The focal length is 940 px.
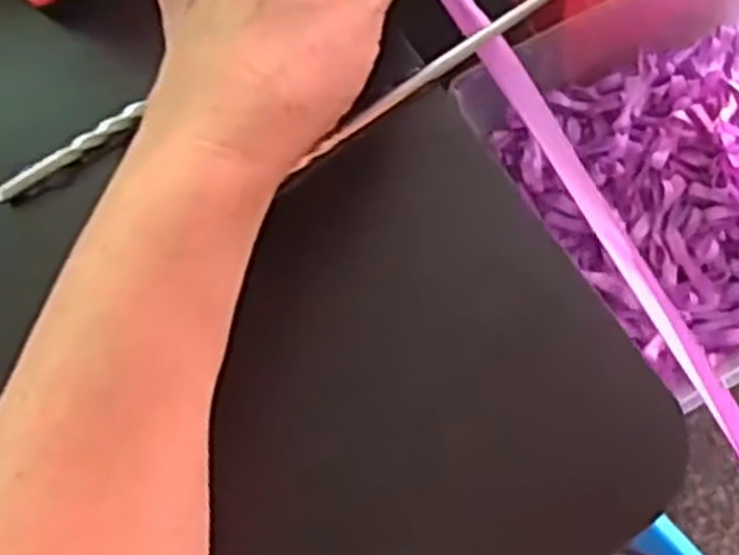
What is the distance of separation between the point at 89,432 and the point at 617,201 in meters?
0.539

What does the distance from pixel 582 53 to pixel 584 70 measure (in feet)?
0.049

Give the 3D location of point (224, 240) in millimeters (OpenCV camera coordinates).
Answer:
(-40, -11, 288)

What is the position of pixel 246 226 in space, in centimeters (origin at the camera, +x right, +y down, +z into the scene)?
(-3.4, -1.5, 29.3)

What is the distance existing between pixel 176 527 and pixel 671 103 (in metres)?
0.580

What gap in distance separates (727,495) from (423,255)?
784 mm

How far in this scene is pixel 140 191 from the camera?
0.282 m

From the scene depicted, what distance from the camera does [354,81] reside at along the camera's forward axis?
30.6 cm

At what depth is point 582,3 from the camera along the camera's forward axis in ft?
2.323

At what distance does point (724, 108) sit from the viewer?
0.708m

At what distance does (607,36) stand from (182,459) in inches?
23.73

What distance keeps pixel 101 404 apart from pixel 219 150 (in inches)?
2.94

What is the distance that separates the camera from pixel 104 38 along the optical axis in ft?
1.287

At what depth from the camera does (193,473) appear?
29.4 centimetres

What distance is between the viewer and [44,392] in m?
0.270

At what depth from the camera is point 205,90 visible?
0.285m

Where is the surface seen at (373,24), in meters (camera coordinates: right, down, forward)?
(0.002, -0.082, 0.309)

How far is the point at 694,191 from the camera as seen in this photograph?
0.702 meters
